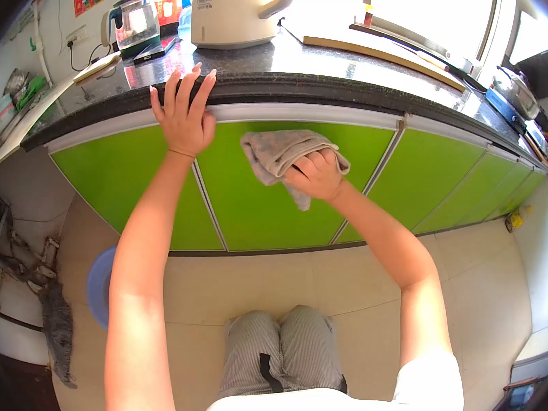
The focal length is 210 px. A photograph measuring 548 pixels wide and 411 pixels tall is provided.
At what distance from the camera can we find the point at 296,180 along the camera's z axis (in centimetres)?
29.8

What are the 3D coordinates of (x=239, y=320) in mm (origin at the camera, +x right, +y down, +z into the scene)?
(-120, 390, 635)

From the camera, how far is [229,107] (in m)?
0.312

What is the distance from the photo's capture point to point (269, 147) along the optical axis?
29.1cm

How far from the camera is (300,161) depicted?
281 mm

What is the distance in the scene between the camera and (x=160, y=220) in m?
0.249

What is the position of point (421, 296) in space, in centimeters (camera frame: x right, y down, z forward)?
(21.3, 13.3, 22.8)

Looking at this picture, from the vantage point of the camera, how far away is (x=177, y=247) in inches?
42.73

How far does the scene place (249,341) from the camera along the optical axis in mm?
548

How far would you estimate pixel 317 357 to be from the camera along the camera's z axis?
1.696ft

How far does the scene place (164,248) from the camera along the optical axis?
0.248 meters
